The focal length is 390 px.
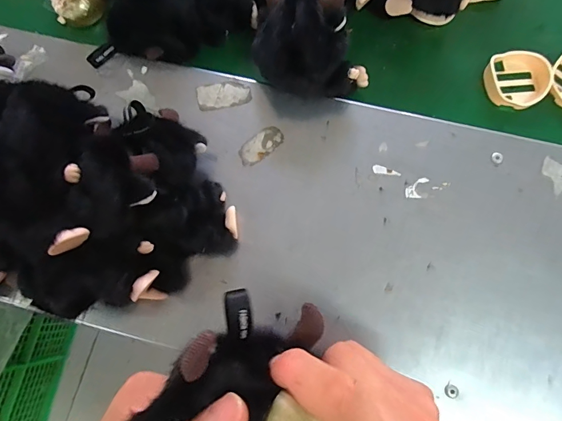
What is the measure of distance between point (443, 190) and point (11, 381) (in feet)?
2.968

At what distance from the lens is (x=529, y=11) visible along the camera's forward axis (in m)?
0.386

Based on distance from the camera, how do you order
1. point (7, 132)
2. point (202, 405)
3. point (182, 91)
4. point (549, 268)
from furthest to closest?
point (182, 91), point (549, 268), point (7, 132), point (202, 405)

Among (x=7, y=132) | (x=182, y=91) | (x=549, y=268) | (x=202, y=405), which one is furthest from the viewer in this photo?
(x=182, y=91)

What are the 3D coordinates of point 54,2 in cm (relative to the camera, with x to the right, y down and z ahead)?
(-23.1, -21.2, 40.4)

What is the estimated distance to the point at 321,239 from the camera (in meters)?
0.320

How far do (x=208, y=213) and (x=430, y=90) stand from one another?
247 mm

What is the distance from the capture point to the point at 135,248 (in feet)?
0.927

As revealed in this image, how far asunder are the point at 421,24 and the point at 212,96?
0.736ft

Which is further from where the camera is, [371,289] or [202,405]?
[371,289]

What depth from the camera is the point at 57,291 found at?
266mm

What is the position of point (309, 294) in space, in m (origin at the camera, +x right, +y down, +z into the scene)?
(0.023, 0.066, 0.309)

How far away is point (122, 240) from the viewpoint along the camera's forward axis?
0.910 ft

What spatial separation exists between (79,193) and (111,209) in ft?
0.088

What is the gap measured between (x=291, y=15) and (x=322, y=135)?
101 mm

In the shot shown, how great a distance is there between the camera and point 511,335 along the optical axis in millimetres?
293

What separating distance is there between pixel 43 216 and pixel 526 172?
365mm

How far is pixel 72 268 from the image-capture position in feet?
0.879

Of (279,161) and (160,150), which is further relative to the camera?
(279,161)

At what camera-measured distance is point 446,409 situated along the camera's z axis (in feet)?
0.919

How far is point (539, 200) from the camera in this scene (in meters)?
0.315

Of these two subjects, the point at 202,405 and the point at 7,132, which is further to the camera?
the point at 7,132

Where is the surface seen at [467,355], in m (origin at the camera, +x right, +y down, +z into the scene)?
(0.142, 0.110, 0.292)
